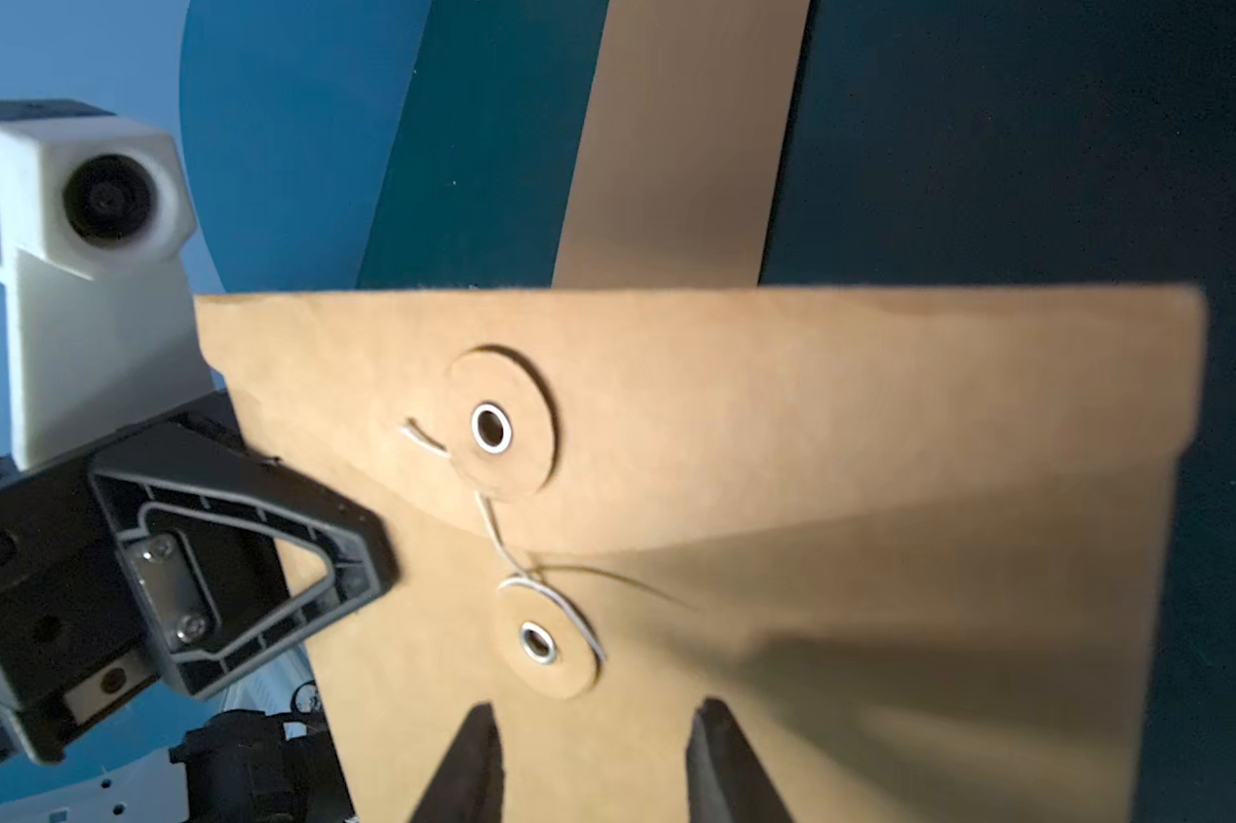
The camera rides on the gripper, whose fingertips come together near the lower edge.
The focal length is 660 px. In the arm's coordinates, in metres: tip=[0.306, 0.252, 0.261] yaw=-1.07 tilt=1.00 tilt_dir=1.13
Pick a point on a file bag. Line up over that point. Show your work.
File bag: pixel (813, 486)
Where the gripper would land: (669, 727)
Error right in the picture ≈ 0.036 m
Error up in the picture ≈ 0.033 m
Picture right, in the arm's axes = (cos(yaw), sin(yaw)) = (cos(-1.07), sin(-1.07)) = (0.480, -0.877)
Picture up, in the arm's axes = (-sin(yaw), cos(yaw)) = (0.877, 0.480)
Move = error right · picture right + error up · picture up = 0.036 · (0.480, -0.877) + 0.033 · (0.877, 0.480) = (0.046, -0.016) m
Goal = tip + move = (0.306, 0.252) + (0.046, -0.016) = (0.352, 0.236) m
Length of the move = √(0.046² + (-0.016)²) = 0.049 m
Lined up to begin with (within 0.02 m)? 0.049 ≥ 0.02, so no
